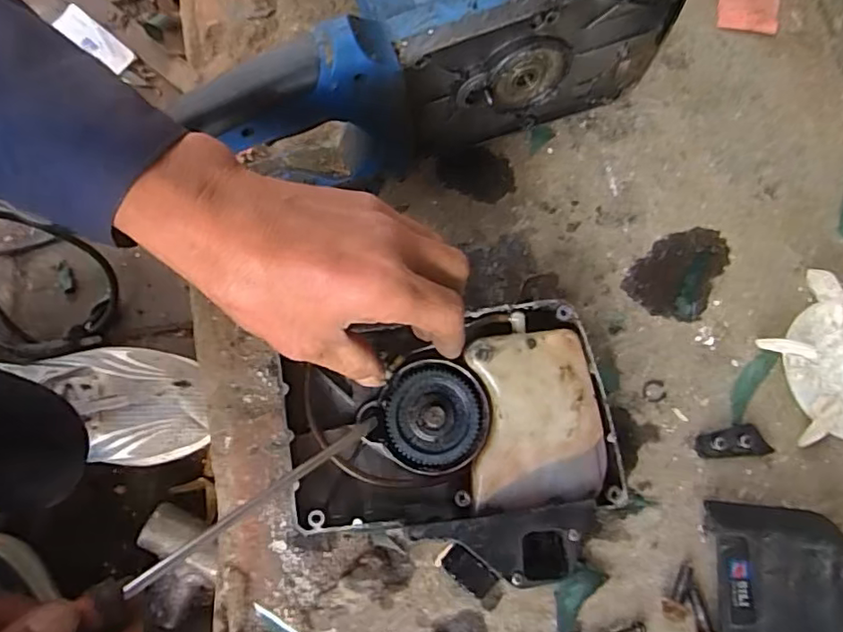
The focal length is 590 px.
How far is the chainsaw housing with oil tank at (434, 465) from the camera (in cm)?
35.6
